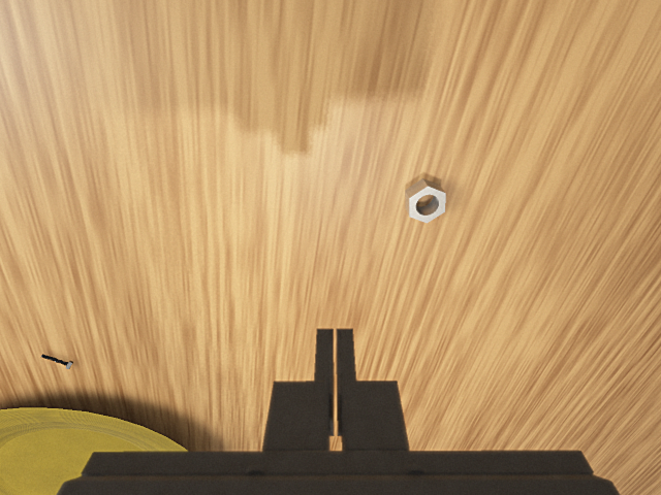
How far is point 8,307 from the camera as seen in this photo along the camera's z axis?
0.244 metres

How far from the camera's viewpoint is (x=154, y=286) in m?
0.244

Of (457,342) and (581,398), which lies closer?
(457,342)

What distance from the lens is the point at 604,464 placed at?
410 mm

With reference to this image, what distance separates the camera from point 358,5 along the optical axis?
0.171m

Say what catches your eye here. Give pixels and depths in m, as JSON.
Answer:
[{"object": "plate", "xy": [63, 446], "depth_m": 0.317}, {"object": "nut", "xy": [429, 208], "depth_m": 0.223}, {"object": "bolt", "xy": [58, 360], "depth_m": 0.268}]

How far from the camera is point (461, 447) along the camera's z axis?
370mm

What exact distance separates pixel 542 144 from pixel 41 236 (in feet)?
0.889

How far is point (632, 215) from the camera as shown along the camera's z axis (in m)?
0.241

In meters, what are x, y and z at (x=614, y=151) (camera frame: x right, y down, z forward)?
(0.152, -0.052, 0.217)

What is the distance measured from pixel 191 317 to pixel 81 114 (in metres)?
0.131

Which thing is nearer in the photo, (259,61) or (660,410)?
(259,61)

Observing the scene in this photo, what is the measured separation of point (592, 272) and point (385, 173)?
0.160 m

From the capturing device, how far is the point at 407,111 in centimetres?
19.7

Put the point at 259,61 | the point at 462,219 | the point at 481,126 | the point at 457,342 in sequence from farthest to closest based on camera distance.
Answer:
the point at 457,342
the point at 462,219
the point at 481,126
the point at 259,61

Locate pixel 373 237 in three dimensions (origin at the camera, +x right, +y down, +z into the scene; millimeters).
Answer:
(25, -6, 236)

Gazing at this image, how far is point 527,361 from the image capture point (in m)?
0.310

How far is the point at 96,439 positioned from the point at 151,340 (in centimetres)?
11.9
